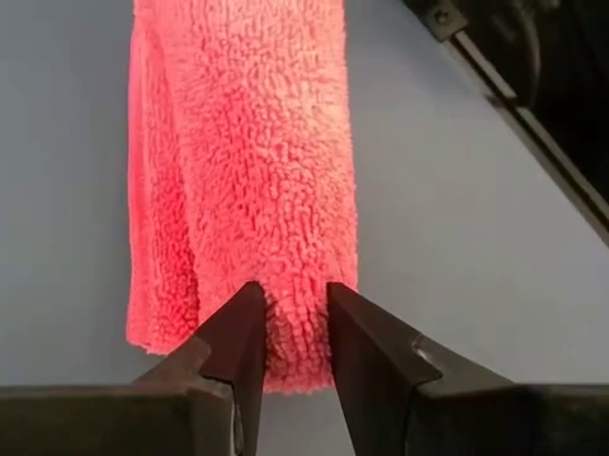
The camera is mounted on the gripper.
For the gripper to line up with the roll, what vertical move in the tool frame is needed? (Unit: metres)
0.035 m up
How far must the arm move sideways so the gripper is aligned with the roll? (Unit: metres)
0.012 m to the left
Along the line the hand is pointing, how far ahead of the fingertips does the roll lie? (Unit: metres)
0.009 m
